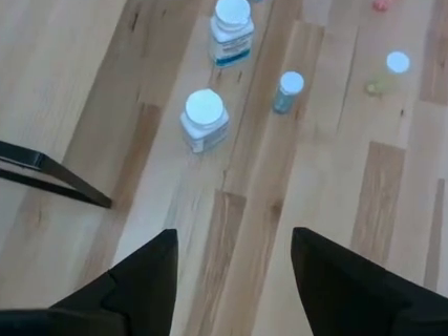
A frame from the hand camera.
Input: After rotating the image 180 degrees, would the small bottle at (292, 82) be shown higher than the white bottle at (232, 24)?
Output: yes
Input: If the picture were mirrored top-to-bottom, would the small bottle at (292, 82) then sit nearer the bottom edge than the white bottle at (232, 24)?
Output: no
